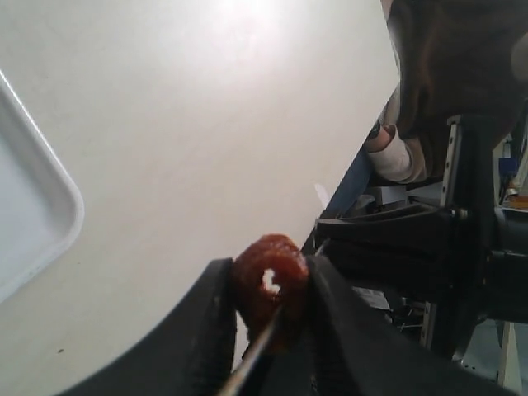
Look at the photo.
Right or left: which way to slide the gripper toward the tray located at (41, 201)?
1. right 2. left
2. left
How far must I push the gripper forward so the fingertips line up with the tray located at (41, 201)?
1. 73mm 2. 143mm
2. 143mm
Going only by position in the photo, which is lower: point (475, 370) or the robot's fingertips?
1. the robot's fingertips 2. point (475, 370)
2. point (475, 370)
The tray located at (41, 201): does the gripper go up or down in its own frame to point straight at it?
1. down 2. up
1. down
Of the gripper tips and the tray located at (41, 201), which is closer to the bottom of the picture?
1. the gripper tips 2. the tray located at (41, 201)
1. the gripper tips
